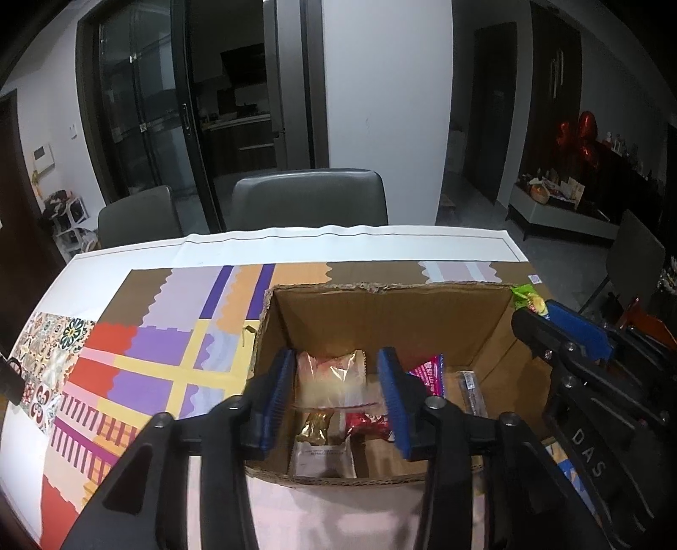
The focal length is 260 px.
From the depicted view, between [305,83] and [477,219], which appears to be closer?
[305,83]

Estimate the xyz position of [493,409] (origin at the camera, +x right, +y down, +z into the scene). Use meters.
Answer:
(0.176, 0.135, 0.227)

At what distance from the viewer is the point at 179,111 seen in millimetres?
971

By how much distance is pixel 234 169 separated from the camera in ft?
9.554

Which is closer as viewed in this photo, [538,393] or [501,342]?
[538,393]

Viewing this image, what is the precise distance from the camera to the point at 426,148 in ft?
3.583

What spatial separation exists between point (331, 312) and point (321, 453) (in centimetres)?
14.5

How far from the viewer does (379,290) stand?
0.209 metres

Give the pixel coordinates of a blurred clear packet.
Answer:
(330,380)

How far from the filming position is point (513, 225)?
2004 mm

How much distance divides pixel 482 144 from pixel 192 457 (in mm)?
3396

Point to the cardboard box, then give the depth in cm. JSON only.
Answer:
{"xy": [381, 313], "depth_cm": 22.6}

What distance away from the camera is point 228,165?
9.419ft

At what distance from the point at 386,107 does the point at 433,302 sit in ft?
3.698

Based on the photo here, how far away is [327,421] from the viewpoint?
0.789 ft

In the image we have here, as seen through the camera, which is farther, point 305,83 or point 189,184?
point 189,184

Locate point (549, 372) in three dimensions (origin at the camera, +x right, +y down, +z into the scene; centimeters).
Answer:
(17.5, 6.9, 15.0)

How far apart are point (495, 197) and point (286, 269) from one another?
2.703m

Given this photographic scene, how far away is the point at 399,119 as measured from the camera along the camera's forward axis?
3.284 ft
